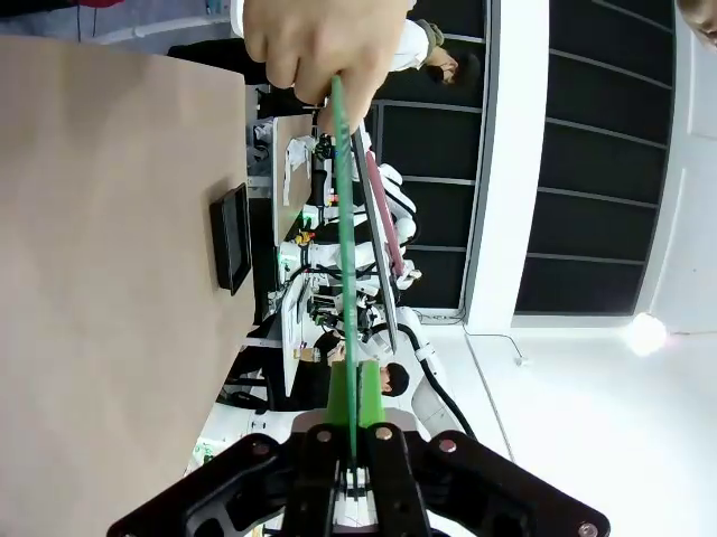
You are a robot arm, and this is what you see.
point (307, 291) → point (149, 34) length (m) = 1.85
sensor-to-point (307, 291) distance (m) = 2.66
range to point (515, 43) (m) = 3.77
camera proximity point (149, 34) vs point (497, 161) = point (149, 34)
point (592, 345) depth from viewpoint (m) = 4.92
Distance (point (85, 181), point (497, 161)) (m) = 4.61
